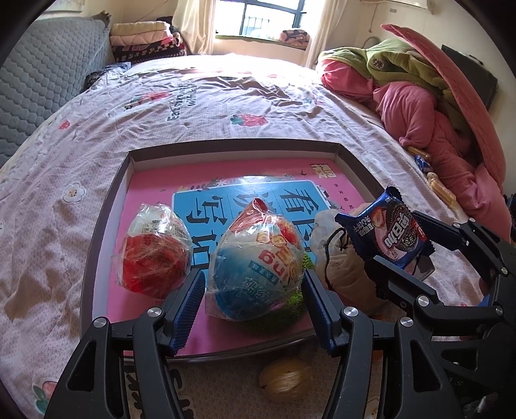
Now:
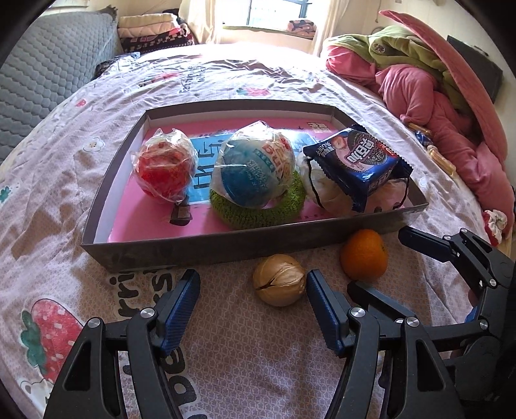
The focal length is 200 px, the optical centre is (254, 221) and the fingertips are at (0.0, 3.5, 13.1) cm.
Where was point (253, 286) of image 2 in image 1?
[260, 385]
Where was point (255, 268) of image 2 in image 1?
[260, 370]
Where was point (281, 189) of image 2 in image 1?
[289, 294]
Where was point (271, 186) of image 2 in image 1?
[276, 297]
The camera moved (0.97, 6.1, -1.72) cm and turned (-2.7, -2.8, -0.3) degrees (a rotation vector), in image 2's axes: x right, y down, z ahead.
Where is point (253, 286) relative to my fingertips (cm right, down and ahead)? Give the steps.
In image 1: (260, 385)
Lens distortion: too large to triangulate
Estimated depth ≈ 11.2 cm
Right of the camera ≈ -0.1 cm
Down from the camera ≈ 3.8 cm
From the fingertips = (right, down, depth) − fingertips = (-0.1, 3.8, 11.2) − (0.0, 3.5, 13.1) = (-0.1, 0.3, -1.9) cm
Between the fingers? yes
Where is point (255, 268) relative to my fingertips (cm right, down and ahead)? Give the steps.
In image 1: (260, 370)
Lens distortion: too large to triangulate
Estimated depth ≈ 13.2 cm
Right of the camera = (x − centre x) × depth / focal length = (255 − 254) × 13.2 / 200 = 0.1 cm
Down from the camera = (y − centre y) × depth / focal length = (268 − 221) × 13.2 / 200 = 3.1 cm
From the fingertips = (right, down, depth) − fingertips = (0.1, 3.1, 13.2) − (0.0, 3.5, 13.1) = (0.1, -0.4, 0.1) cm
Between the fingers? yes
